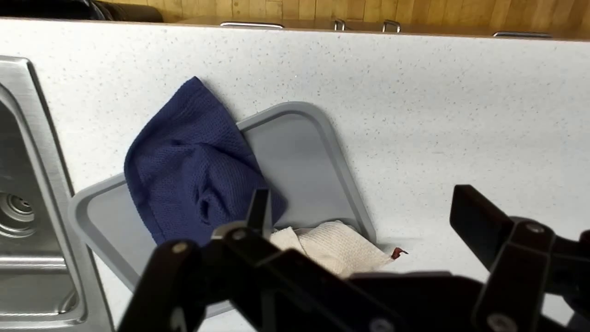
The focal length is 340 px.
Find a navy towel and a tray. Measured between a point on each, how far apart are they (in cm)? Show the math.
Navy towel: pixel (193, 176), depth ≈ 43.1 cm
Tray: pixel (287, 132), depth ≈ 46.9 cm
Gap across the image ≈ 13.4 cm
Depth gap = 46.9 − 43.1 = 3.8 cm
Straight-line distance = √(gap across the image² + depth gap²) = √(13.4² + 3.8²) = 13.9 cm
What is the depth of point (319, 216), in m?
0.53
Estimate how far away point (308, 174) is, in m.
0.50
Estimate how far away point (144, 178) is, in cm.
47.2
